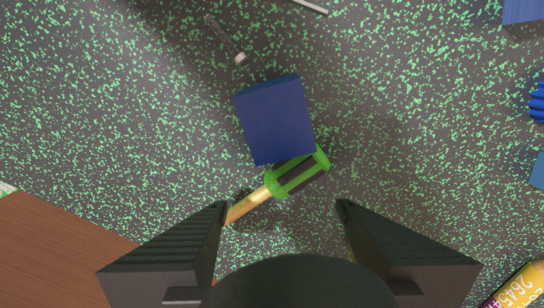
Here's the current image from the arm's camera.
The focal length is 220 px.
<question>Along the viewing direction, how far away is the screwdriver near (283,181)?</question>
<answer>138 mm.</answer>
<question>Work out how far the marker near (520,287) is from the camera's viewpoint.</question>
<answer>184 mm from the camera.</answer>
<question>How far is the bolt near (226,40) from me, looking through this camera?</question>
<answer>The depth is 125 mm.</answer>
